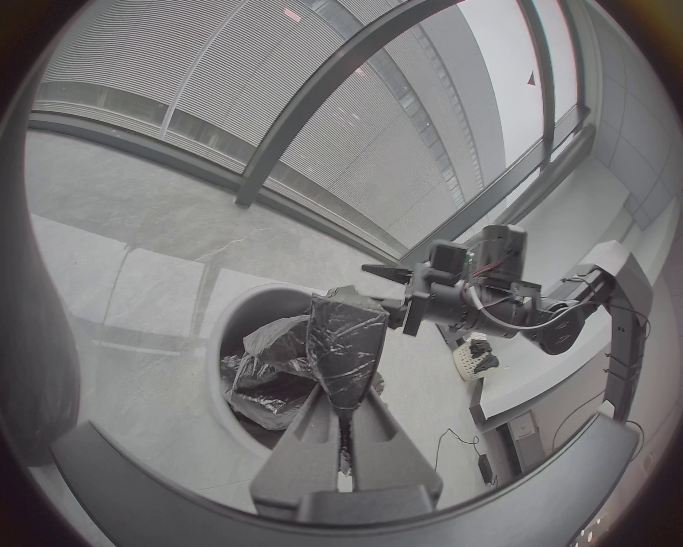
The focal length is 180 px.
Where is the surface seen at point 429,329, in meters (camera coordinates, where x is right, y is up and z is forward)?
(0.679, -0.428, 1.313)

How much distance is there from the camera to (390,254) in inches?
61.08

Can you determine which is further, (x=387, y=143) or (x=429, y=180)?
(x=429, y=180)

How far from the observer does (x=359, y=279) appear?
97.4cm

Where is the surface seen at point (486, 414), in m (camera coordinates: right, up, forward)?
(1.035, -1.007, 0.898)

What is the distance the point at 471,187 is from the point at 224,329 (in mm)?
1692

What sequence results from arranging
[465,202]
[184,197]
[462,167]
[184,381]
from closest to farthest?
[184,381]
[184,197]
[462,167]
[465,202]

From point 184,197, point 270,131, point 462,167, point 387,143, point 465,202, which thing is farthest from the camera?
point 465,202

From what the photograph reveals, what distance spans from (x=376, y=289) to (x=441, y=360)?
2.404ft

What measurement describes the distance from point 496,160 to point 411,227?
88.5cm

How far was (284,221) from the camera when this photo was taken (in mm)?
776

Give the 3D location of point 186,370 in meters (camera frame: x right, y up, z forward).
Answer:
(-0.291, -0.181, 0.257)

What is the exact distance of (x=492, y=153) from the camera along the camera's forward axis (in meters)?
0.933

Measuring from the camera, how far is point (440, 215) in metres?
1.352

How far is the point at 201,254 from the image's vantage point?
411 millimetres

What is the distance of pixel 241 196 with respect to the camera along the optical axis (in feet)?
1.998

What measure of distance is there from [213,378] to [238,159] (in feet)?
2.643

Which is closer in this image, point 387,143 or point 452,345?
point 387,143

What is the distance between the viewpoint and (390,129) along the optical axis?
2.253 feet

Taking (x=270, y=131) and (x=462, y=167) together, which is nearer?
(x=270, y=131)

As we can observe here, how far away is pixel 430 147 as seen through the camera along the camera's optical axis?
81.6cm

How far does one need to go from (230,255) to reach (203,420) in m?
0.411

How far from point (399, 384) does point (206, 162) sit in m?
1.183
